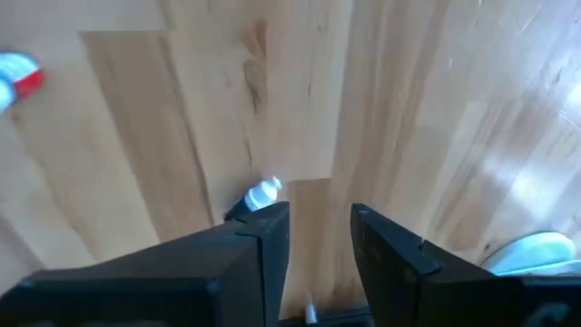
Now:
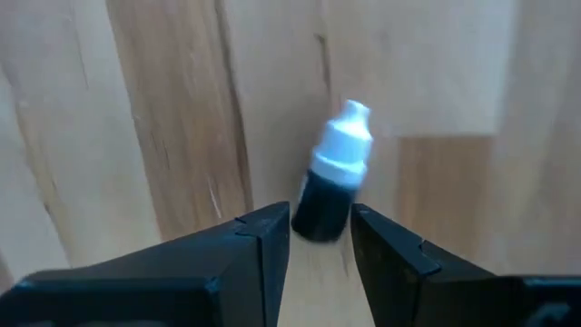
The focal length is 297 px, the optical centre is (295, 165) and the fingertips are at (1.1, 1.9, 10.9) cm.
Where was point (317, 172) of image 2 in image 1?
[251, 208]
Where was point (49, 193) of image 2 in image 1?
[75, 220]
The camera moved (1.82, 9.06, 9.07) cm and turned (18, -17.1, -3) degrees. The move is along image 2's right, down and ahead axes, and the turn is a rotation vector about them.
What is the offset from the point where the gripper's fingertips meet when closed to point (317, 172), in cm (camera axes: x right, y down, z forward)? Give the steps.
Match in image 1: (251, 208)
Lens distortion: small
Without the rotation = (251, 208) rotated by (-18, 17.1, 3) degrees = (336, 312)
Shift in y = 312 - 172 = 140 px
Pixels from centre = 312 - 165 = 147 px
Depth = (focal length * move down - pixels from centre * move ahead) / shift = (297 * 9.06 - 147 * 9.07) / 140 = (2690.82 - 1333.29) / 140 = 1357.53 / 140 = 9.7 cm
Right of the camera = (x - centre x) * depth / focal length = (317 - 295) * 9.7 / 297 = 0.7 cm
Down from the camera = (y - centre y) * depth / focal length = (172 - 165) * 9.7 / 297 = 0.2 cm
From the fingertips = (right, down, depth) - fingertips = (0.7, 0.2, 9.7) - (1.1, 1.9, 10.9) = (-0.4, -1.7, -1.2) cm
Is that point where the fingertips would close? no
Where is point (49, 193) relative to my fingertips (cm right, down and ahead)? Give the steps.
Match in image 1: (75, 220)
Lens distortion: small
Without the rotation = (75, 220) rotated by (-18, 17.1, 3) degrees = (172, 299)
Shift in x = 172 - 49 = 123 px
Pixels from centre = 172 - 295 = -123 px
Depth = (focal length * move right - pixels from centre * move ahead) / shift = (297 * 1.82 - (-123) * 9.07) / 123 = (540.54 - (-1115.61)) / 123 = 1656.15 / 123 = 13.5 cm
Right of the camera: about -11.4 cm
Down from the camera: about 1.3 cm
From the fingertips = (right, down, depth) - fingertips = (-11.4, 1.3, 13.5) - (1.1, 1.9, 10.9) = (-12.5, -0.6, 2.6) cm
Is that point where the fingertips would close? no
